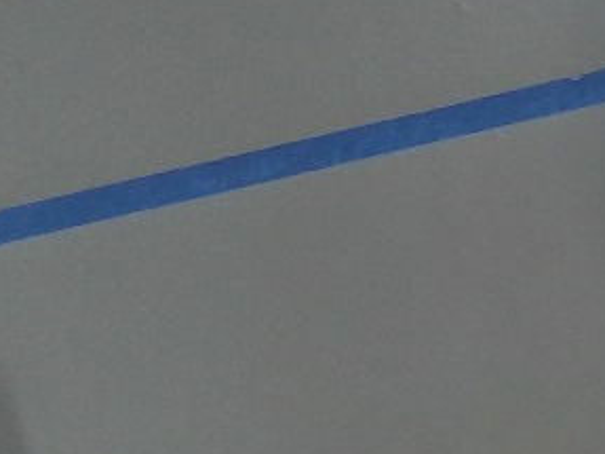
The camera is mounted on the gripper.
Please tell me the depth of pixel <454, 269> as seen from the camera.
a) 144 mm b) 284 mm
b
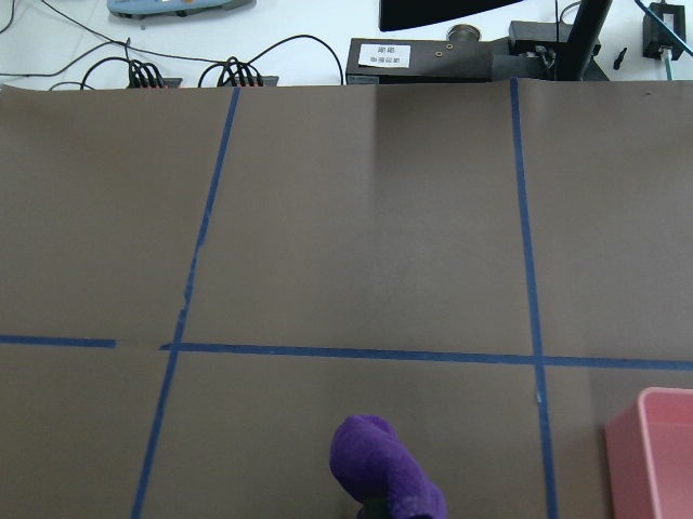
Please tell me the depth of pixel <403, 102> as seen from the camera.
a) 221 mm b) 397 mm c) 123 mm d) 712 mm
d
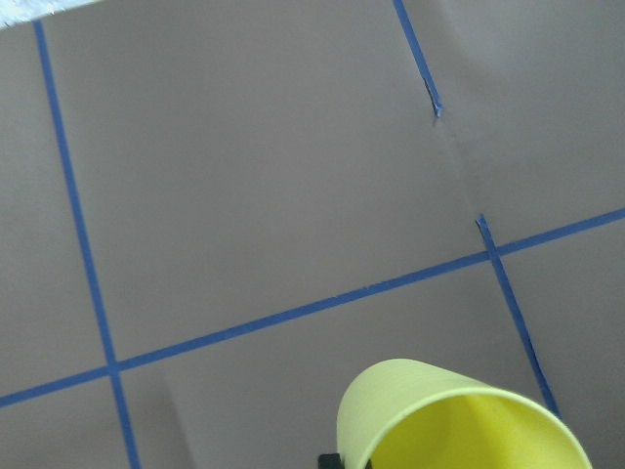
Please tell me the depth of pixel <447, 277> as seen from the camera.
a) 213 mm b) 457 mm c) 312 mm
b
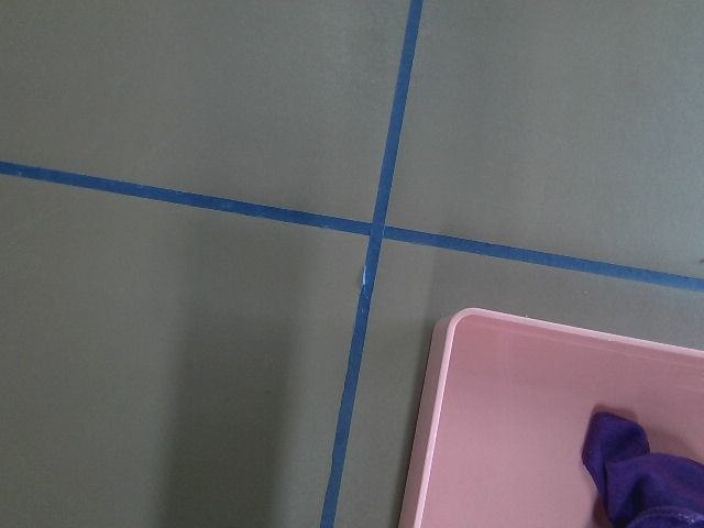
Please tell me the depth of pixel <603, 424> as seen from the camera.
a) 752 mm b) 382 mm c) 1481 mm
b
